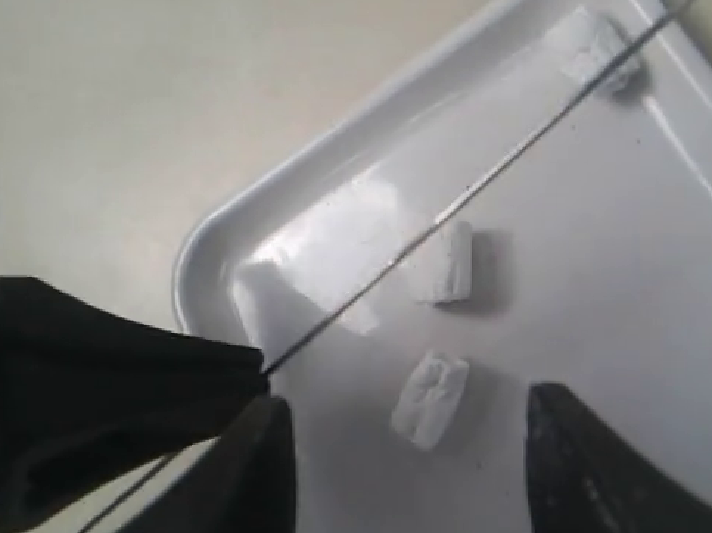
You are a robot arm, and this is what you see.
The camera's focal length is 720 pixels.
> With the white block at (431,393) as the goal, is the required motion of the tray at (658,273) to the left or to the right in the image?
left
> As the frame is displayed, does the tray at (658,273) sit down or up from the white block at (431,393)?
up
